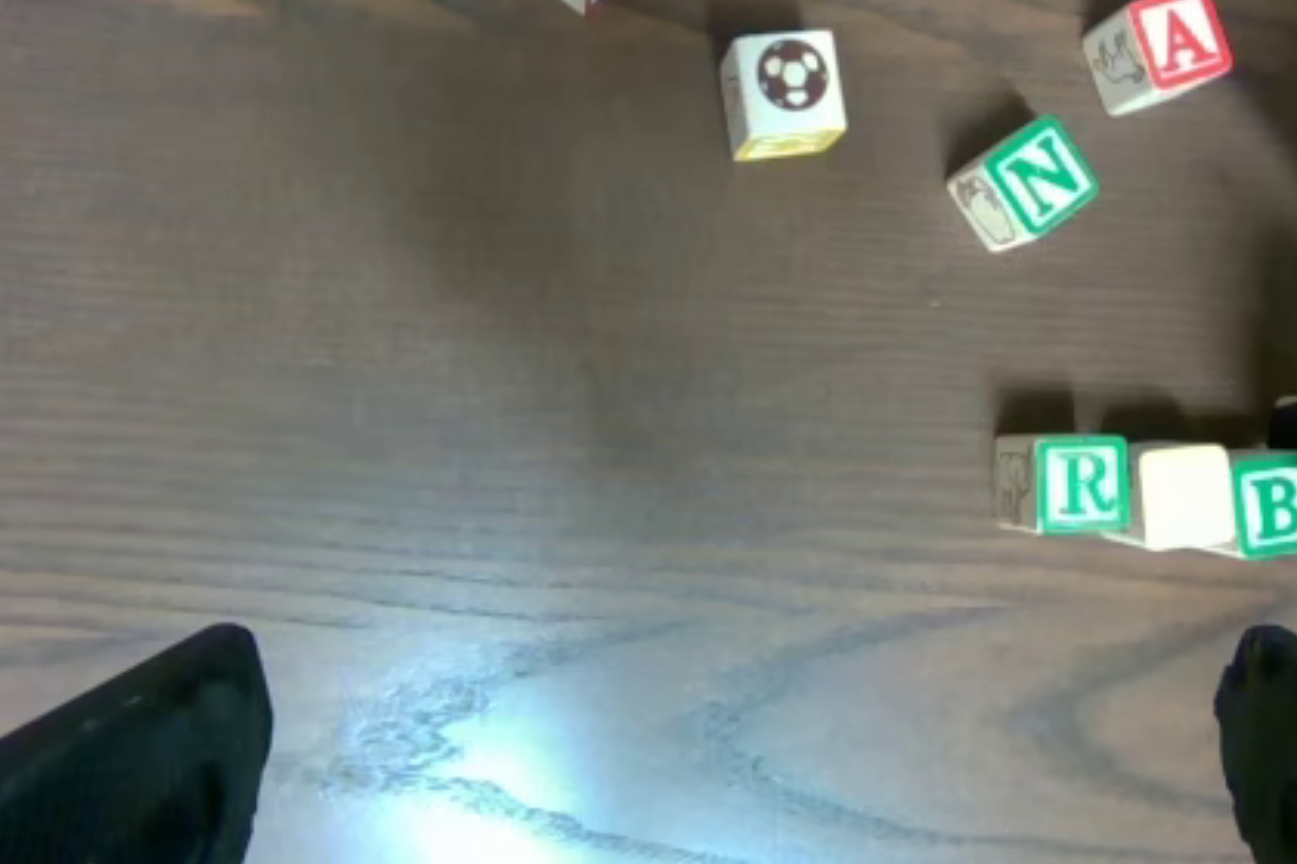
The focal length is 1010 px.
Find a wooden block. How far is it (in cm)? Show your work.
Position in the image: (1026, 187)
Endpoints: (969, 224), (1077, 152)
Span in pixels = √((1077 - 969)² + (224 - 152)²) = 130 px
Real span ≈ 4.0 cm
Distance = focal length · real span / span in pixels = 1010 · 4.0 / 130 = 31.1 cm
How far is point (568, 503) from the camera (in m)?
0.306
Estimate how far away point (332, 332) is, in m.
0.297
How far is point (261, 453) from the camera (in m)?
0.292
